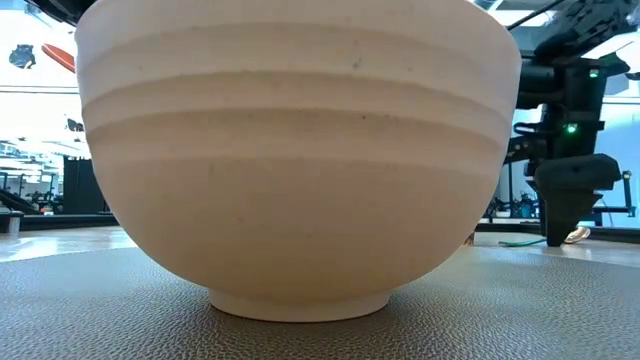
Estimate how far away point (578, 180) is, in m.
0.31
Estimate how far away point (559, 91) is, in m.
0.36
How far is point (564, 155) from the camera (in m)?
0.36
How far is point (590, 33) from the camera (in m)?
0.34
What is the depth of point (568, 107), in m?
0.36
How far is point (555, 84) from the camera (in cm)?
36.9
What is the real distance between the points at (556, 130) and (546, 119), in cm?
1.8
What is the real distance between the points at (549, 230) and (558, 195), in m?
0.05
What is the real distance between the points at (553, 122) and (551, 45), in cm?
8.3
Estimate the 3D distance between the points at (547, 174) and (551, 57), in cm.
14.7
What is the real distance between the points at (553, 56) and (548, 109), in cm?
5.8
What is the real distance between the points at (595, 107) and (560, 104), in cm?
3.2
